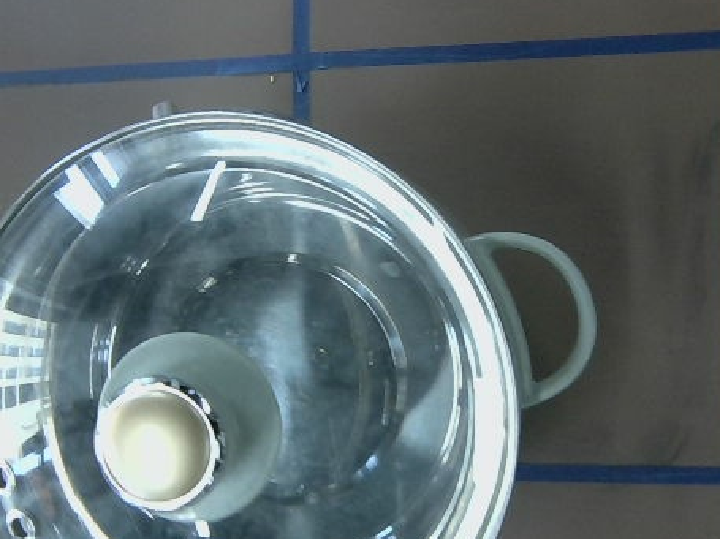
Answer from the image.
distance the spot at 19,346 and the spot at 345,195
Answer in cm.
Close to 17.3 cm.
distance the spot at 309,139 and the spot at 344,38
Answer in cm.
Close to 15.5 cm.
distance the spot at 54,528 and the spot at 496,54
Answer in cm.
Close to 33.5 cm.
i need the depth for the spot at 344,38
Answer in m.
Depth: 0.432 m.
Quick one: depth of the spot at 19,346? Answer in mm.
Estimated at 350 mm.
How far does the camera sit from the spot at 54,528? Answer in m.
It's 0.337 m away.
